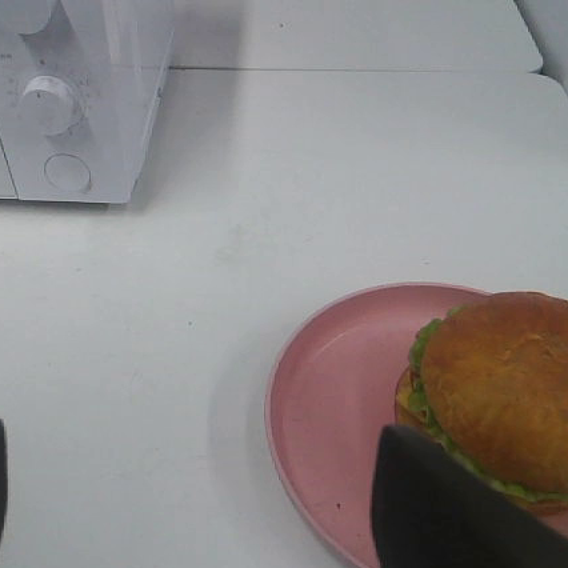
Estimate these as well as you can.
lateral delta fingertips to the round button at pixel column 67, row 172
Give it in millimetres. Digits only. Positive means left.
89
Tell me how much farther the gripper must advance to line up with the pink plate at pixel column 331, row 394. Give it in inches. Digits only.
10.1
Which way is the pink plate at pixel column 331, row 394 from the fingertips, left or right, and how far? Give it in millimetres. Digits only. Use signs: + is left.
-88
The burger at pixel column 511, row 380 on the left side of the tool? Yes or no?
no
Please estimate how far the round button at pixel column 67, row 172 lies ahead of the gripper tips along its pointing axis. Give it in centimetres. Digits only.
40.5
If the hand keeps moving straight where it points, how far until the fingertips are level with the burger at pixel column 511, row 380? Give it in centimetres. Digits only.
17.0
